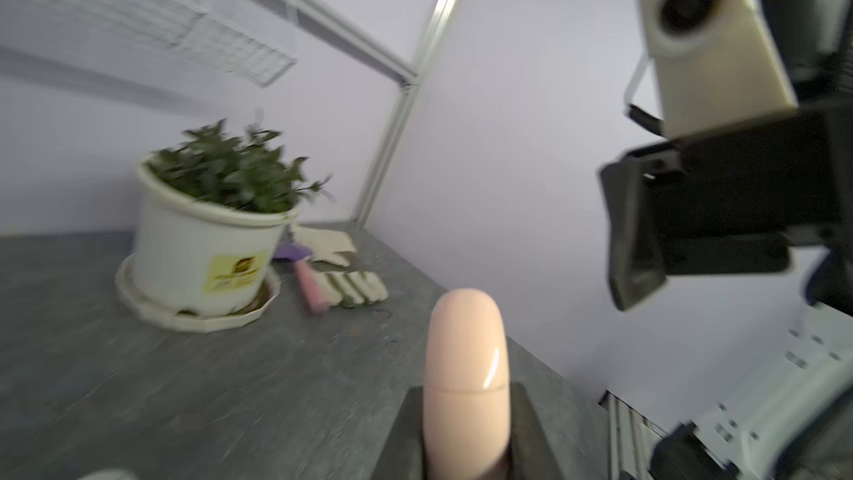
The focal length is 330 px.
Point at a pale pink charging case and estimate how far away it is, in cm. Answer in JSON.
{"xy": [467, 400], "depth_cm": 6.9}
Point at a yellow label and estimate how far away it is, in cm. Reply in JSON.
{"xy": [233, 271], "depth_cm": 38.4}
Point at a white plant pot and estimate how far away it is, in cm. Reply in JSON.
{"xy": [204, 248], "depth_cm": 35.4}
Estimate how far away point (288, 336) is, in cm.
42.5
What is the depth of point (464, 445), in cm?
6.6
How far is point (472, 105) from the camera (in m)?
0.81
